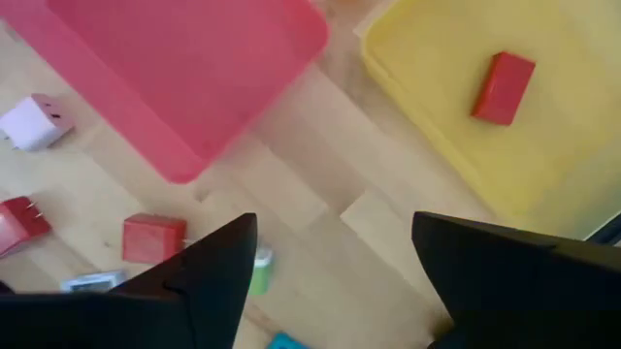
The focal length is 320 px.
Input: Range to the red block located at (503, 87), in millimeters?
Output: Roughly 291 millimeters.
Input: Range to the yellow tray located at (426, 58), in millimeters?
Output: Roughly 306 millimeters.
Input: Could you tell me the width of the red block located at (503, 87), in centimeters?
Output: About 3.7 centimeters.
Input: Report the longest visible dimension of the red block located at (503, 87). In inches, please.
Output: Around 2.5 inches long.
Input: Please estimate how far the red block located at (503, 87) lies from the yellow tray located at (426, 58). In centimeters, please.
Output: I get 7.5 centimeters.
